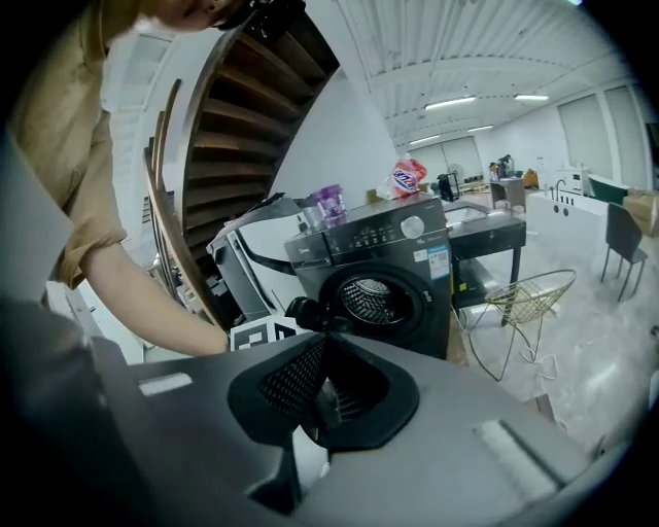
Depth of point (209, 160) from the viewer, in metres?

Looks like 1.06 metres.

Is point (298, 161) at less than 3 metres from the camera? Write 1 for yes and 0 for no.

1

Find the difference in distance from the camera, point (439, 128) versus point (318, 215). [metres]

Estimated 2.14 metres.

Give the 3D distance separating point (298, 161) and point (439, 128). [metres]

I get 5.49 metres.

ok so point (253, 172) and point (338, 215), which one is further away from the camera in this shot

That would be point (253, 172).

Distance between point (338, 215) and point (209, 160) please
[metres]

Straight line: 1.33 metres.

